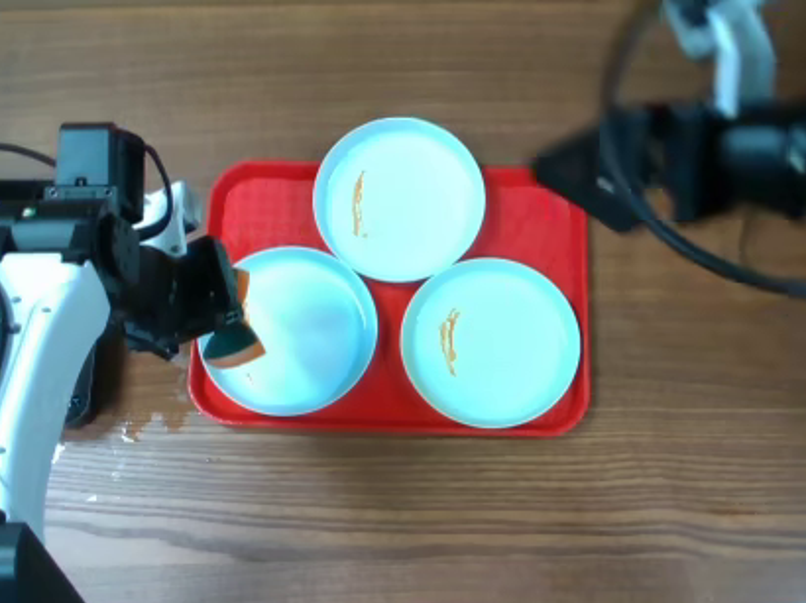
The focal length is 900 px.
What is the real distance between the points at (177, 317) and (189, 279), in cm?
3.1
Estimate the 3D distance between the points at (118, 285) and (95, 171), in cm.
9.0
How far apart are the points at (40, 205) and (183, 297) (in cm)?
15.4
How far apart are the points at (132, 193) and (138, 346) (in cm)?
14.0
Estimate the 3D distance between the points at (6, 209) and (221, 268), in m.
0.184
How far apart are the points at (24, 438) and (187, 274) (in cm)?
26.5
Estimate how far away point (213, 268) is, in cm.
70.9
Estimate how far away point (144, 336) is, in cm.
72.5
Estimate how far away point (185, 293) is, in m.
0.693
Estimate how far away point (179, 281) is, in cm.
68.5
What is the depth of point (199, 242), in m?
0.717
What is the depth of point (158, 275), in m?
0.661
